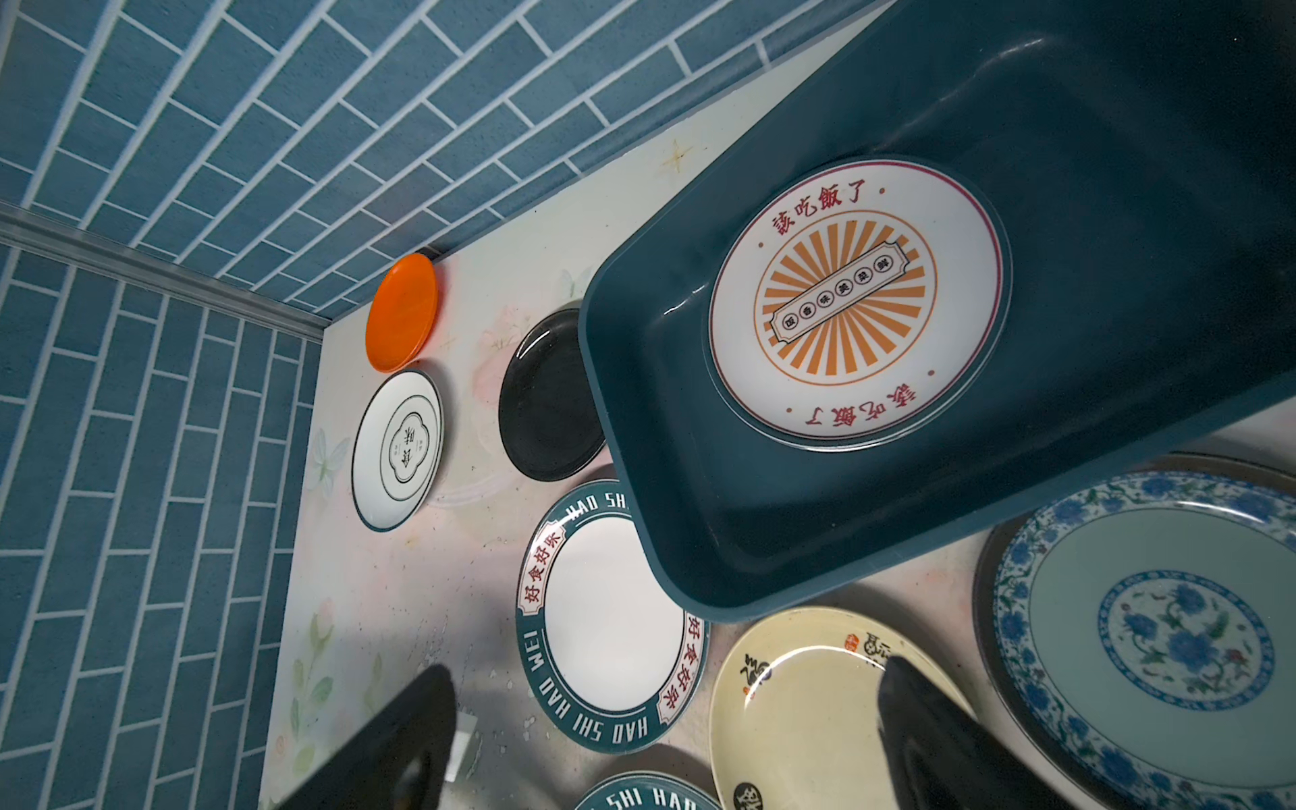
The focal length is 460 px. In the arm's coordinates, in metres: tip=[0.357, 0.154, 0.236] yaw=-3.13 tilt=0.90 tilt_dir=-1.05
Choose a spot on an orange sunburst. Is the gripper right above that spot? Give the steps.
Orange sunburst: pixel (856, 301)
Going straight down, the gripper lands at: (844, 607)
Error right in the image ≈ 0.030 m
Error up in the image ≈ 0.172 m
Image right, in the arm's axes = (cos(yaw), sin(yaw)) = (cos(-3.13), sin(-3.13)) = (-1.000, -0.012)
Image up, in the arm's axes = (-sin(yaw), cos(yaw)) = (0.012, -1.000)
Move = error right · image right + error up · image up = 0.030 · (-1.000, -0.012) + 0.172 · (0.012, -1.000) = (-0.028, -0.172) m
New position = tip + move = (0.357, 0.154) + (-0.028, -0.172) = (0.329, -0.018) m
Length of the move = √((-0.028)² + (-0.172)²) = 0.174 m
Lined up (within 0.02 m)? 0.174 ≥ 0.02, so no
